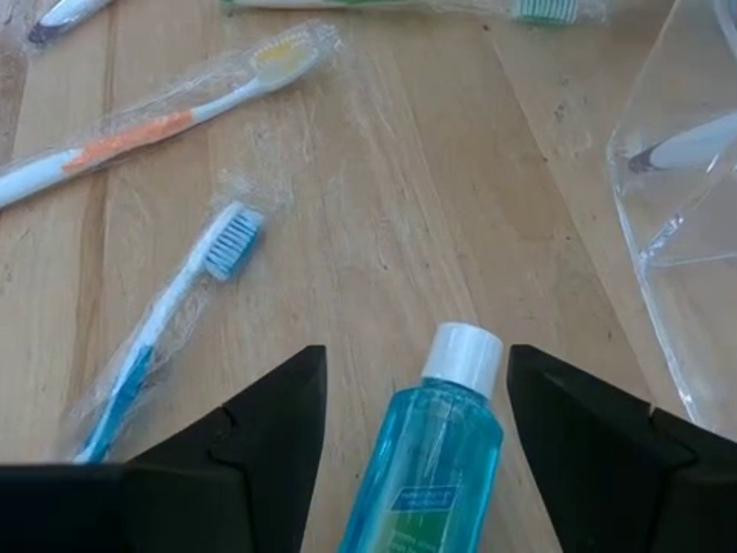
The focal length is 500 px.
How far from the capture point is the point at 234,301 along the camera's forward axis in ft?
0.610

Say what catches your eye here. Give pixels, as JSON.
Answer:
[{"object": "clear plastic holder", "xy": [736, 263]}]

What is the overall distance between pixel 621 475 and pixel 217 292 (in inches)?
6.06

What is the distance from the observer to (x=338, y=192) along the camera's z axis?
20.5 centimetres

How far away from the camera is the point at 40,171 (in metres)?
0.214

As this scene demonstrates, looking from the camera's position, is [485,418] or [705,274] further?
[705,274]

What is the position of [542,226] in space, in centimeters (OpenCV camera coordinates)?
(6.7, -1.9, 19.0)

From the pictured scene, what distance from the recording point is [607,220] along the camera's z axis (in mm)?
189

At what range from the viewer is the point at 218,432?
2.59 inches

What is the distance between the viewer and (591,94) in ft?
0.715

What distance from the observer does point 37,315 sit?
0.190 metres

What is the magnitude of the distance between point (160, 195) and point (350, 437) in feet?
0.430

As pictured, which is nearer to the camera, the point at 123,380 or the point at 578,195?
the point at 123,380

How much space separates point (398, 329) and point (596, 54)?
0.537ft

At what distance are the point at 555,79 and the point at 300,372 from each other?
0.197 m

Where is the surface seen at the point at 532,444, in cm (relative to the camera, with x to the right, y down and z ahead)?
(3.1, 3.2, 9.4)

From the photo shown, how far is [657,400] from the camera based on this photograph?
0.158m
